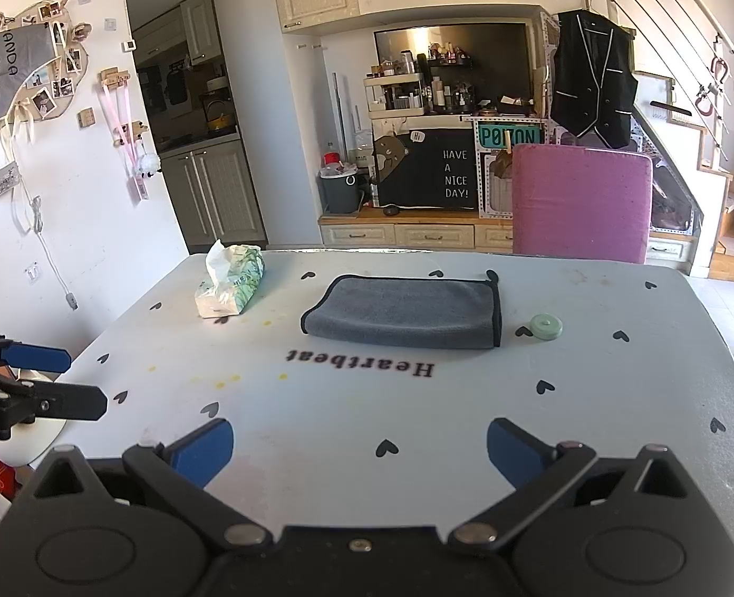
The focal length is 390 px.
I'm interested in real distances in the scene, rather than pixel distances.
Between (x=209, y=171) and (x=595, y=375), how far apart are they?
9.054 feet

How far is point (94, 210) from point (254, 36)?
5.126ft

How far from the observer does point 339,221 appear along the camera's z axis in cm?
250.8

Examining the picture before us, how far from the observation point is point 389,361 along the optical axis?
1.777 feet

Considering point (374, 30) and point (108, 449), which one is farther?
point (374, 30)

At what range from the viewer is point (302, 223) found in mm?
2579

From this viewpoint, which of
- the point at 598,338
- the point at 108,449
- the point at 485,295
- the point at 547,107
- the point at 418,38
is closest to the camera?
the point at 108,449

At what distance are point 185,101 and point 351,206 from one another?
1807 millimetres

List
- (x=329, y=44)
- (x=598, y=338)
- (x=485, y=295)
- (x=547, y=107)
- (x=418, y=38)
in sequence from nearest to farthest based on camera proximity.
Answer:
(x=598, y=338), (x=485, y=295), (x=547, y=107), (x=418, y=38), (x=329, y=44)

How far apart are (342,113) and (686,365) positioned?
261.6cm

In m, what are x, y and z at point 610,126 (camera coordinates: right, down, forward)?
(1.244, -0.905, 1.594)

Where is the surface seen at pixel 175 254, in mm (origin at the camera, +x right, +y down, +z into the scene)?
(-779, -190, 1461)

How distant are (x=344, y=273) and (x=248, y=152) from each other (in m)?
1.990

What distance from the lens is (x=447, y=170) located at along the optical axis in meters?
2.178

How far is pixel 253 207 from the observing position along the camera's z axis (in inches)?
104.76

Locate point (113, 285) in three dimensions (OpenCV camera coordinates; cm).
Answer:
(-88.3, -6.0, 116.3)

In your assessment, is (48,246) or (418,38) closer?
(48,246)

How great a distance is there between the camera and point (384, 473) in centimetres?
38.9

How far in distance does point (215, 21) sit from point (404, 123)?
141.0cm

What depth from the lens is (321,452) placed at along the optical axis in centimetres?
42.4

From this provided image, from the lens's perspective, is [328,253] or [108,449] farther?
[328,253]

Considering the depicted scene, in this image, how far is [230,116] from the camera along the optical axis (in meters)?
2.340

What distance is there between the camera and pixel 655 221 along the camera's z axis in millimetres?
1837
